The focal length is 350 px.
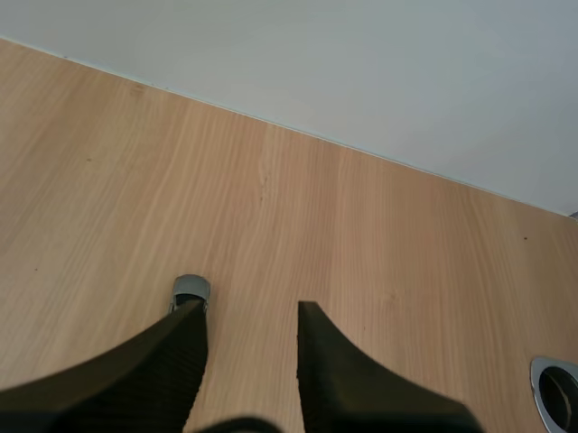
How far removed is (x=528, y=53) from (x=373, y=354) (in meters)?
0.28

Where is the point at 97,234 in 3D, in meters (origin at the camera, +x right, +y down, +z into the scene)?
(-0.147, 0.011, 0.264)

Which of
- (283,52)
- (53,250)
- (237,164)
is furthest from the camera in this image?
(237,164)

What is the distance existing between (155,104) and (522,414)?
0.43 meters

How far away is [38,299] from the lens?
23.3 cm

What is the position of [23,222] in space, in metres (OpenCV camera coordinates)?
(-0.195, 0.002, 0.253)

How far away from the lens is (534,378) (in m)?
0.32

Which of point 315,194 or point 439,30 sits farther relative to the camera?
point 315,194

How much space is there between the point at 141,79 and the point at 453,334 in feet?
1.25

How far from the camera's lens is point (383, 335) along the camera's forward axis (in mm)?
294

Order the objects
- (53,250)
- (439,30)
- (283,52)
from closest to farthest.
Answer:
1. (53,250)
2. (439,30)
3. (283,52)

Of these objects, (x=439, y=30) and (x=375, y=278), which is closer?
(x=439, y=30)

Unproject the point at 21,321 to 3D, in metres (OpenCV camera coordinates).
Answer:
(-0.175, 0.066, 0.224)

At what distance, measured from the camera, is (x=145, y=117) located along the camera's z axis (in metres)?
0.33

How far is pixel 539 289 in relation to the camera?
14.69 inches

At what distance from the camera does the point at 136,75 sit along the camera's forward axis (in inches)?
13.31

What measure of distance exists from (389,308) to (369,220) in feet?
0.29

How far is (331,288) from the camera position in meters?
0.30

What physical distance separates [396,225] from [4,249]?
0.33m

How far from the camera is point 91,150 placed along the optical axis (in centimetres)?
29.6

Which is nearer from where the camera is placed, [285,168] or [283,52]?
[283,52]

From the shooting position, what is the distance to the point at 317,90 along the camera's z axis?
1.088 feet

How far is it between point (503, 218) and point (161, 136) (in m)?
0.39
